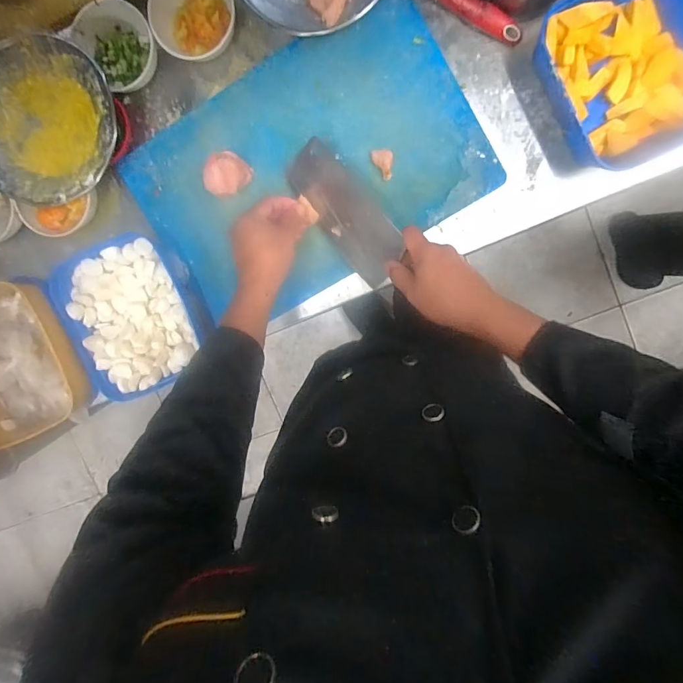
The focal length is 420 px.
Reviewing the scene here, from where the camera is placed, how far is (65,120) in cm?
51.1

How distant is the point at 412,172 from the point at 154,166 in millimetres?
355

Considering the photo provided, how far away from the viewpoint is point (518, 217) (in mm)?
558

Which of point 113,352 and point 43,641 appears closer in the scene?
point 43,641

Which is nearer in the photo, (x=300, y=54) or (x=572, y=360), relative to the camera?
(x=572, y=360)

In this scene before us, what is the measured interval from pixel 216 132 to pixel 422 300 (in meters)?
0.357

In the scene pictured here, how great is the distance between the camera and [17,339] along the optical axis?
586 millimetres

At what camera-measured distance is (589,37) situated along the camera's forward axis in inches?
18.30

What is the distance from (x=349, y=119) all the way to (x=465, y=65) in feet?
0.543

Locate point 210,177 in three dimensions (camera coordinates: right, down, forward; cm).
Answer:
(-16.9, -21.3, 51.2)

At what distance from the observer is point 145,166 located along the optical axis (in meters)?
0.553

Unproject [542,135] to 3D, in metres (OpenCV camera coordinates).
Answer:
(0.264, -0.275, 0.542)

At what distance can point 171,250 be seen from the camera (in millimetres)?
579

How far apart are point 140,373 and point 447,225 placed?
0.478 meters

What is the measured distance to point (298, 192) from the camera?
1.740ft

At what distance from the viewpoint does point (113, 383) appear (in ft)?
1.956

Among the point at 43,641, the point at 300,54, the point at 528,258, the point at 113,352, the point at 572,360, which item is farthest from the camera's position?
the point at 528,258

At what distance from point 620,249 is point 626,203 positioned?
144 millimetres

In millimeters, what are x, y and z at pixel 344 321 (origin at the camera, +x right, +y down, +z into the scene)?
(7, -80, 1503)

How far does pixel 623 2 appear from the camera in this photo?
47.6 cm

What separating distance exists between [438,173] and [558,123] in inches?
6.50

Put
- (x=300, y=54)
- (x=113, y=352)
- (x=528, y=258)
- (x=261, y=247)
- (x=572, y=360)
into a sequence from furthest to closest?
(x=528, y=258) > (x=113, y=352) > (x=300, y=54) > (x=261, y=247) > (x=572, y=360)
